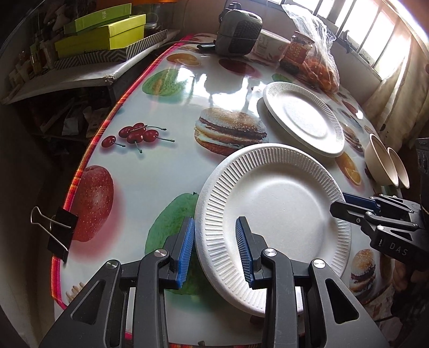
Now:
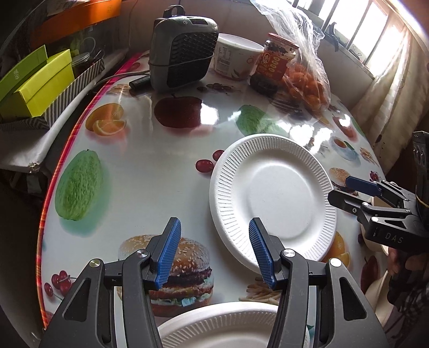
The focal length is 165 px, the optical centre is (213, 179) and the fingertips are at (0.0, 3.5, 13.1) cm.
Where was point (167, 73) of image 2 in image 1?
[230, 43]
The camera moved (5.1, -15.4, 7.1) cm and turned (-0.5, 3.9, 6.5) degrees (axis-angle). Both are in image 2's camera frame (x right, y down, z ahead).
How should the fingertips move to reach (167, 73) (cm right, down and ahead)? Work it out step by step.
Same point in image 1: (230, 43)
Lens distortion: too large to triangulate
Estimated depth ≈ 19.8 cm
Right of the camera ≈ -6.7 cm
Down from the camera ≈ -15.5 cm
Offset = (right, down, depth) − fingertips = (-6.7, -15.5, 19.8) − (0.0, 3.5, 13.1) = (-6.7, -19.0, 6.7) cm
Between the fingers? no
